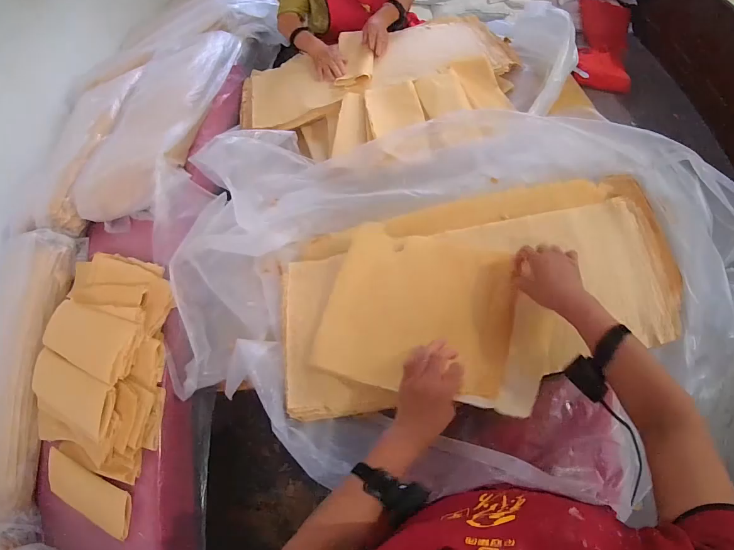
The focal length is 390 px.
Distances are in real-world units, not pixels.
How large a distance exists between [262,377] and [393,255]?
0.302m

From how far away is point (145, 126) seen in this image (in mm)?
904

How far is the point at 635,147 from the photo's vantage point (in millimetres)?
614

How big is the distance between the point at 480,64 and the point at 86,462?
1284mm

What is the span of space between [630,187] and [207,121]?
1039 mm

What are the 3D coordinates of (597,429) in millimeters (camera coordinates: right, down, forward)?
(366, 244, 494)

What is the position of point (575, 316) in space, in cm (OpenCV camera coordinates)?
(27.4, 5.5, 45.1)

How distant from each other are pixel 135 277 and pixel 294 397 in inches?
16.85

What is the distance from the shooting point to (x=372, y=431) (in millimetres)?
579

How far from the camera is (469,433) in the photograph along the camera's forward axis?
0.559m

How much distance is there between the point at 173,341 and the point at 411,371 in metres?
0.455

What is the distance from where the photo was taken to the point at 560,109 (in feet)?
2.630

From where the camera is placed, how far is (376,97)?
0.860m

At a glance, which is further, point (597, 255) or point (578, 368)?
point (597, 255)

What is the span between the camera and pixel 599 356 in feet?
1.403

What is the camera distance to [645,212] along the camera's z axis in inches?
23.52

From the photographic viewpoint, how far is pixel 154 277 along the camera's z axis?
2.300 ft

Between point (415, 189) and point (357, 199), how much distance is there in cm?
11.1

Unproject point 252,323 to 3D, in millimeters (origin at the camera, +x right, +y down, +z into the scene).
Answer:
(-210, 89, 682)

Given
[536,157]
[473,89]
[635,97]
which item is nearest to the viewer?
[536,157]

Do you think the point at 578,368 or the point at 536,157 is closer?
the point at 578,368

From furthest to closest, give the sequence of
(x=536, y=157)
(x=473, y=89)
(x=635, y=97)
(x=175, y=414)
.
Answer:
(x=635, y=97) > (x=473, y=89) > (x=536, y=157) > (x=175, y=414)
